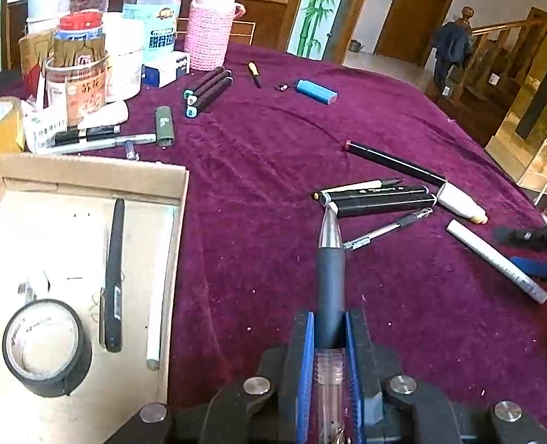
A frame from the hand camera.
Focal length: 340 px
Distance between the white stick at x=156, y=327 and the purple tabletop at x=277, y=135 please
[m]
Approximately 0.300 metres.
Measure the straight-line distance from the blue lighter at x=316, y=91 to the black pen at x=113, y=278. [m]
Approximately 0.462 metres.
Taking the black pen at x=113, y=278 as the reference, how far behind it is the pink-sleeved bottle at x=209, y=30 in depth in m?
Approximately 0.286 metres.
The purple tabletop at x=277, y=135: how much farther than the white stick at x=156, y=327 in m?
Approximately 0.230 metres.
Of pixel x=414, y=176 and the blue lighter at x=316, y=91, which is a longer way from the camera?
The blue lighter at x=316, y=91.
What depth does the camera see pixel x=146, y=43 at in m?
Approximately 0.459 metres.
